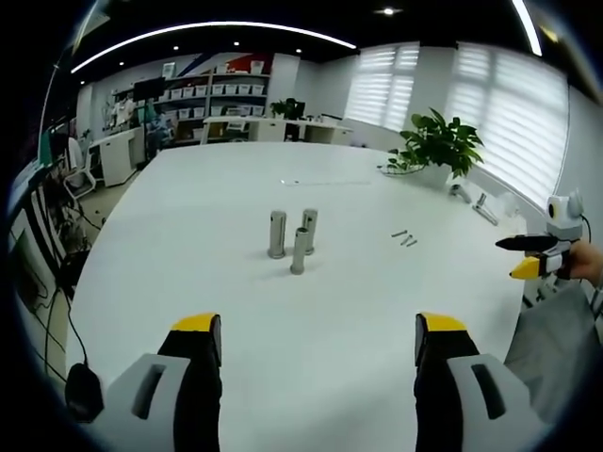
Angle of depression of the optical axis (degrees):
33 degrees
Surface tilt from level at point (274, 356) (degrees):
0 degrees
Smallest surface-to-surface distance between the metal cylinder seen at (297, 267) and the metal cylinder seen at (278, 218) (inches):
1.0 inches
